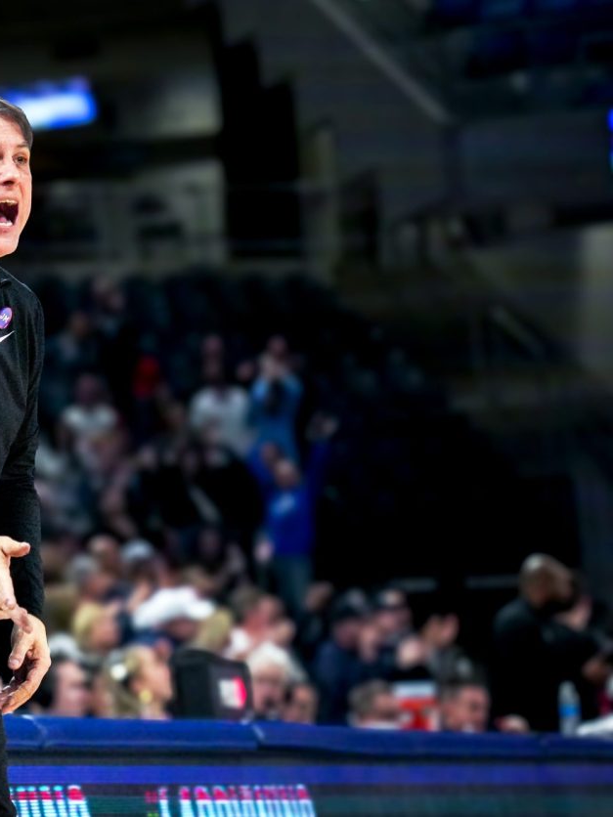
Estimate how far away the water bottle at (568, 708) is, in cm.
2006.2
